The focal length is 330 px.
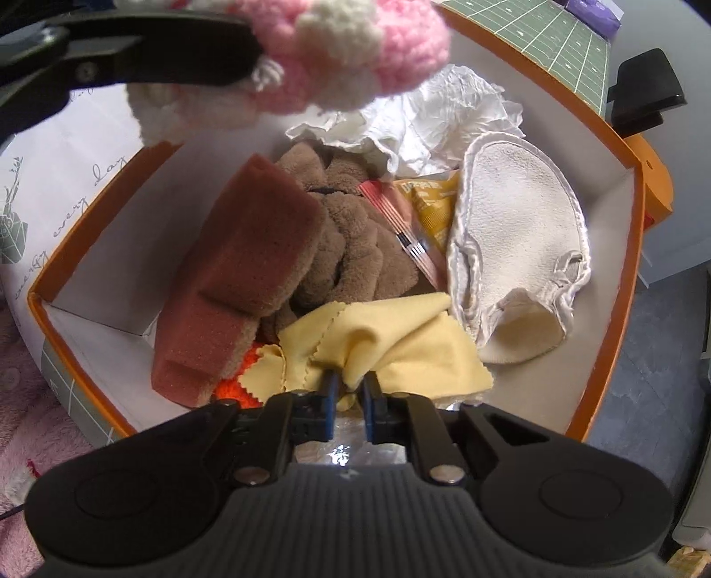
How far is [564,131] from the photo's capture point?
0.19 metres

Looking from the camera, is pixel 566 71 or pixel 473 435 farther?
pixel 566 71

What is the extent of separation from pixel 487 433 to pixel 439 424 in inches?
0.52

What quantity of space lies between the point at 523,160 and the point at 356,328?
18.1cm

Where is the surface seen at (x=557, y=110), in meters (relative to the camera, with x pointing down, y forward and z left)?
(-0.138, 0.181, -0.151)

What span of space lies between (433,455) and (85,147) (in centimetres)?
43.1

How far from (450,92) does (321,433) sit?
0.23 meters

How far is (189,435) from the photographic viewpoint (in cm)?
6.7

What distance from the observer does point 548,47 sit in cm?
43.4

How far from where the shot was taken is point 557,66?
0.41 m

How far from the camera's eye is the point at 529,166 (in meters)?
0.20

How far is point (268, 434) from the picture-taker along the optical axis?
71 millimetres

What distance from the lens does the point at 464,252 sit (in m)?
0.18

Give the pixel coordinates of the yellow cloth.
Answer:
(391, 343)

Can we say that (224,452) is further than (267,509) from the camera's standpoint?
Yes

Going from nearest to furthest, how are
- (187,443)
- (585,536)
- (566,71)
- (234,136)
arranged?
(585,536)
(187,443)
(234,136)
(566,71)

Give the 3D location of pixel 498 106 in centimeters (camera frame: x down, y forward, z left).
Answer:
(-13.7, 19.0, -10.5)

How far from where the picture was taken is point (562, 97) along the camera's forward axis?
0.17m
